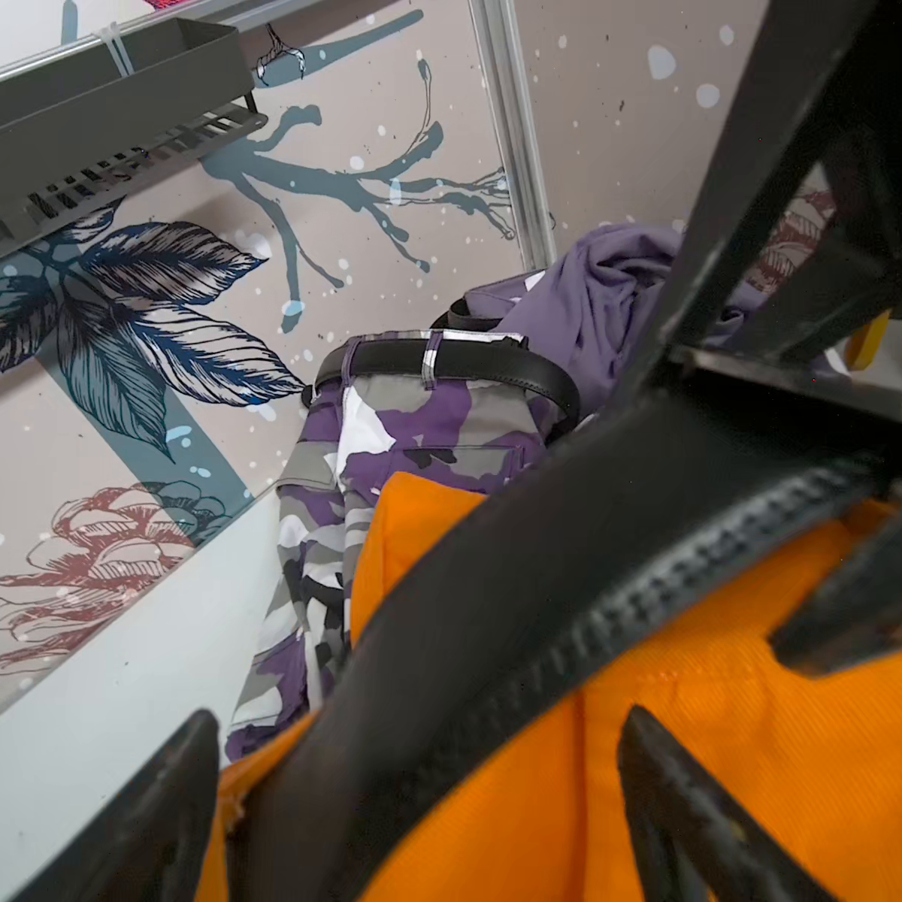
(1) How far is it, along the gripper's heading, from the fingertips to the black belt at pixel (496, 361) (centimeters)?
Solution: 36 cm
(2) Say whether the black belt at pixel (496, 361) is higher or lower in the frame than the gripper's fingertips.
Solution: higher
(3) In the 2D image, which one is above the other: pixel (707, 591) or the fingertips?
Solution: pixel (707, 591)
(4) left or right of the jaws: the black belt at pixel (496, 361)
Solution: right
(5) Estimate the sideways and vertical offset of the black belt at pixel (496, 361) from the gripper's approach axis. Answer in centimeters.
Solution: right: 7 cm, down: 5 cm
